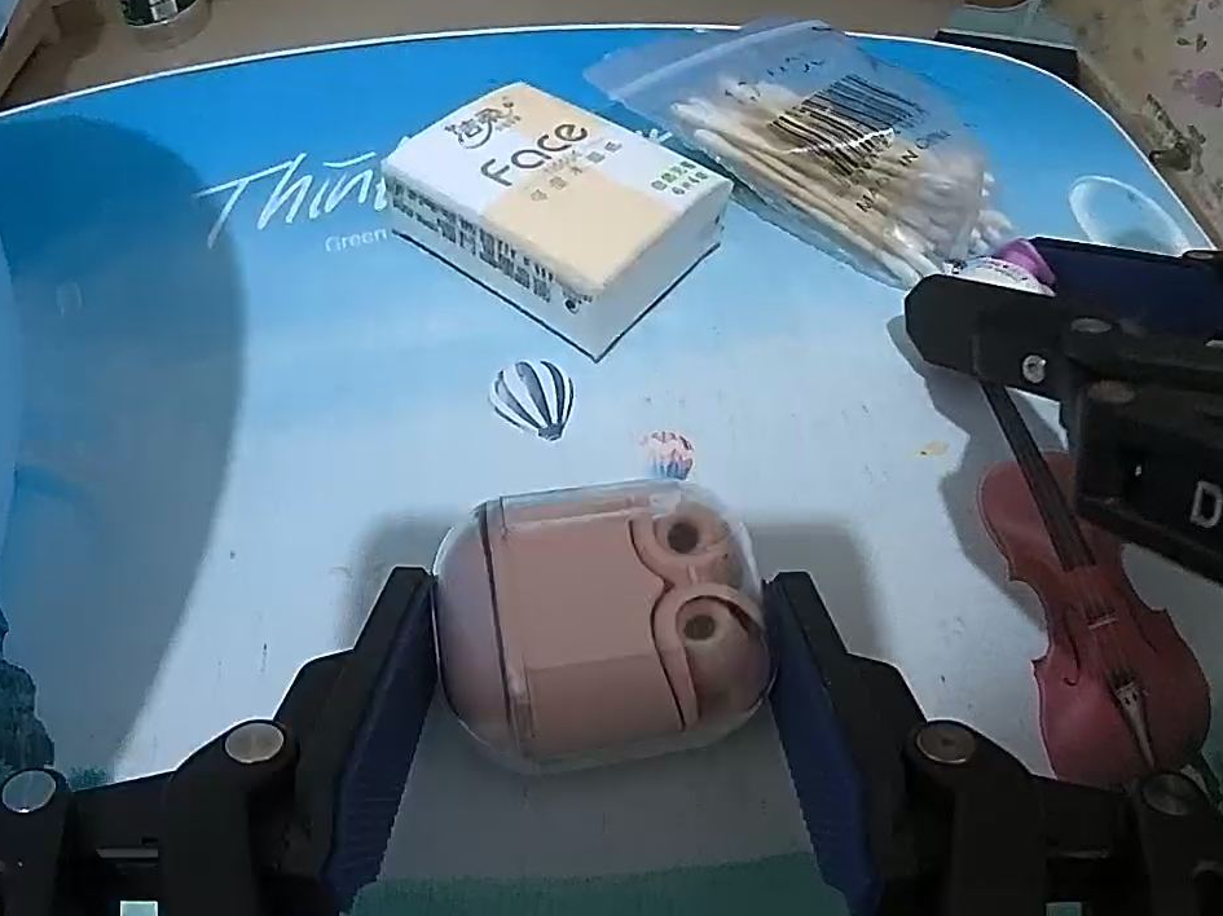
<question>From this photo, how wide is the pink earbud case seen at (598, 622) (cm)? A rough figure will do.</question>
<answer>4 centimetres</answer>
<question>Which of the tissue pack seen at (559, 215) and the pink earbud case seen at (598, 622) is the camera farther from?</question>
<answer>the tissue pack</answer>
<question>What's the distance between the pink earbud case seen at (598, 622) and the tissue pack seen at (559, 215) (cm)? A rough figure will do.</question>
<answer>9 centimetres</answer>
